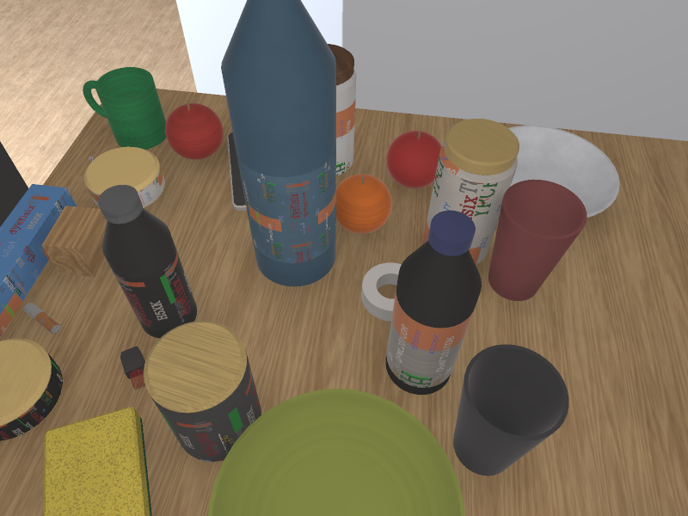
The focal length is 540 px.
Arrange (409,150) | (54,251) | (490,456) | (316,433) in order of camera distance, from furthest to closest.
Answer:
1. (409,150)
2. (54,251)
3. (316,433)
4. (490,456)

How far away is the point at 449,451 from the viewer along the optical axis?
1.521ft

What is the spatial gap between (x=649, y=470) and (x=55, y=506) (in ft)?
1.563

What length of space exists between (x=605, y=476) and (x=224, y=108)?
63.2 cm

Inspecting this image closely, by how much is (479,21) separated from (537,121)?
24.7cm

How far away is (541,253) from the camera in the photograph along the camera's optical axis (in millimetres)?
487

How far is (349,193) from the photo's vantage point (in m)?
0.576

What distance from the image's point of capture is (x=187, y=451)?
1.487 feet

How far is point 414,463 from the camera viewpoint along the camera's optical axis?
1.443ft

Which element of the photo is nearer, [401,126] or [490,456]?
[490,456]

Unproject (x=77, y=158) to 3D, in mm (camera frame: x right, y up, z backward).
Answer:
(-340, 127, -692)

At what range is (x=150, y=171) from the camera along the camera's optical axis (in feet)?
2.058

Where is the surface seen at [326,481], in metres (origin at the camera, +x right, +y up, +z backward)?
(-0.014, -0.182, -0.443)

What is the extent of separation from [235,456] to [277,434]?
1.57 inches

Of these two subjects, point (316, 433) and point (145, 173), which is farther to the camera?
point (145, 173)

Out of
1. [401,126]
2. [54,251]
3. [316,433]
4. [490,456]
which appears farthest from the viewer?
[401,126]

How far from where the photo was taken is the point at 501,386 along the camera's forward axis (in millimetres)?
439

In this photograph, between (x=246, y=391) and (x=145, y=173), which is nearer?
(x=246, y=391)

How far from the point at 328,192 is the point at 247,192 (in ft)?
0.242

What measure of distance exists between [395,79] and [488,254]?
0.566 m

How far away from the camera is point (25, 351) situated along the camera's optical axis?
1.573ft

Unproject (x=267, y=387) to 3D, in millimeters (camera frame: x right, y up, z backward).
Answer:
(-71, -119, -498)

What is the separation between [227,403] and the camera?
385 mm
